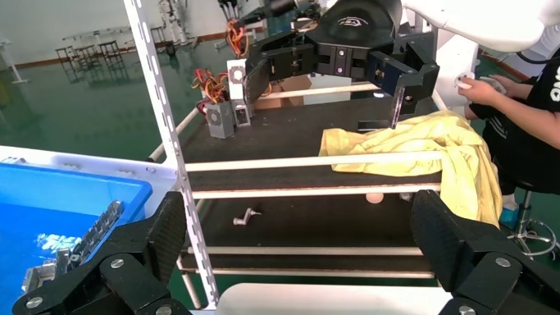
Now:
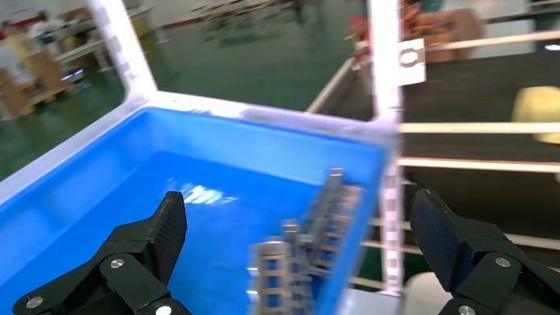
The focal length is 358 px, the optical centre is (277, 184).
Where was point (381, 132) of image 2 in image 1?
[170, 171]
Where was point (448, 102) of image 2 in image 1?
[274, 142]
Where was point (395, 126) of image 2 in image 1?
[180, 166]
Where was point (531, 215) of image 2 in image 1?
[347, 230]
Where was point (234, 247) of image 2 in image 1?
[16, 274]
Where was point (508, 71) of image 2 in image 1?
[322, 116]
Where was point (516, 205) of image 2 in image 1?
[338, 223]
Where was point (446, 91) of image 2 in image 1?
[273, 133]
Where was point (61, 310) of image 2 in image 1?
on the gripper
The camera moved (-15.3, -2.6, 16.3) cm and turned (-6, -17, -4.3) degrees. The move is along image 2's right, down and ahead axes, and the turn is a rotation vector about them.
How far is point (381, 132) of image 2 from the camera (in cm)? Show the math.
In image 1: (170, 171)
Lens distortion: small
With the camera's turn undone = (170, 171) rotated by (6, 17, 4.3) degrees = (281, 130)
Shift in x = 281 - 381 = -100 px
Pixels from centre = 281 - 277 = 4 px
Depth = (focal length * move right - pixels from centre * move ahead) / shift = (358 * (-15.3) - 4 * 16.3) / (-100) = (-5477.4 - 65.2) / (-100) = -5542.6 / (-100) = 55.4 cm
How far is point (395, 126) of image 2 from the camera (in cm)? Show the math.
In image 1: (180, 166)
Lens distortion: small
With the camera's turn undone = (180, 166) rotated by (6, 17, 4.3) degrees = (291, 126)
Shift in x = 291 - 395 = -104 px
Pixels from centre = 291 - 277 = 14 px
Depth = (focal length * move right - pixels from centre * move ahead) / shift = (358 * (-15.3) - 14 * 16.3) / (-104) = (-5477.4 - 228.2) / (-104) = -5705.6 / (-104) = 54.9 cm
